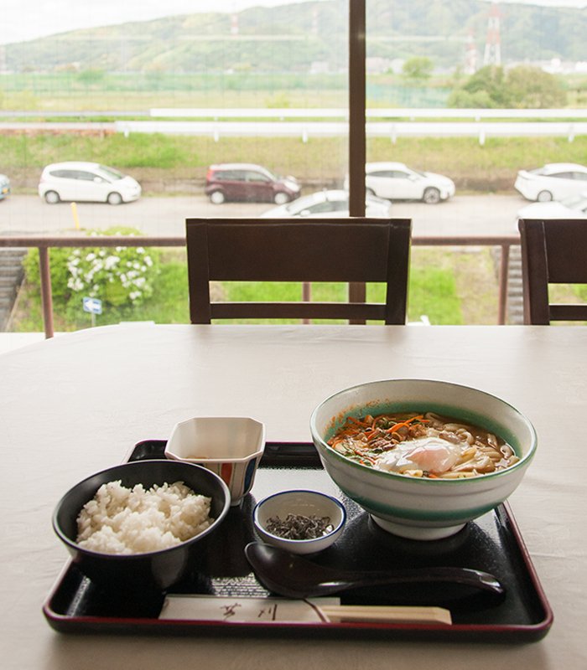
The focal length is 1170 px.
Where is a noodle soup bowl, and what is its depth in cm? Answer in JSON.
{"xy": [423, 493], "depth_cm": 86.2}
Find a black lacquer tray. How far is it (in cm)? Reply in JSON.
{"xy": [345, 553], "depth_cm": 91.3}
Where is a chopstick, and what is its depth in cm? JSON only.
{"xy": [386, 613], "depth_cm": 83.1}
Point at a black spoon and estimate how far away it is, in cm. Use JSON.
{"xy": [333, 579], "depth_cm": 86.4}
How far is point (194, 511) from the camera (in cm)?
88.9
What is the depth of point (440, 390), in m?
1.052
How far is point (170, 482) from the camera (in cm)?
94.7
